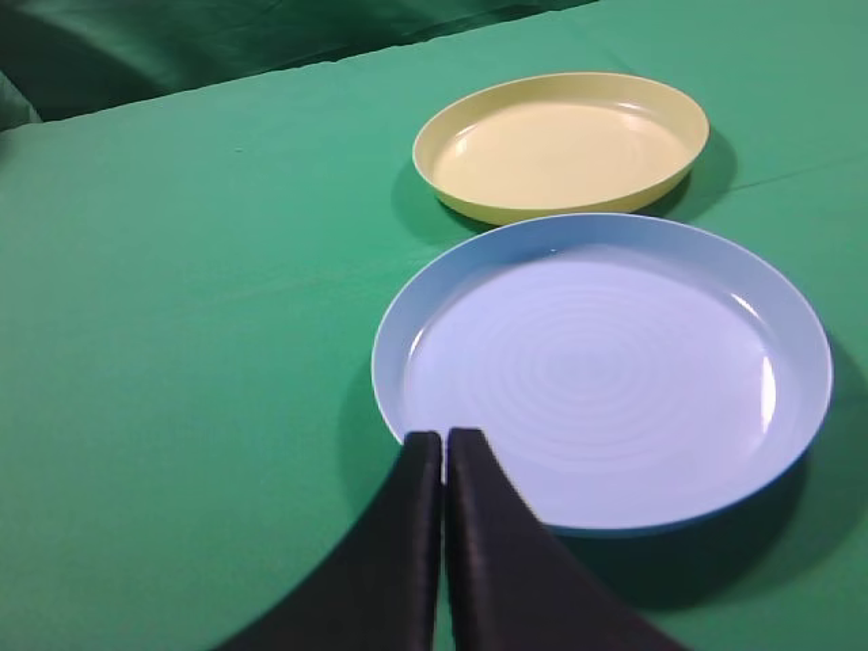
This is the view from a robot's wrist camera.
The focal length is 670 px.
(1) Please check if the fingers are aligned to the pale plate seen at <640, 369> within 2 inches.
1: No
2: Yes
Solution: 1
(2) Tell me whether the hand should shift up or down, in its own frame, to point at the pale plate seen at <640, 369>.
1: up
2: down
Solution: 2
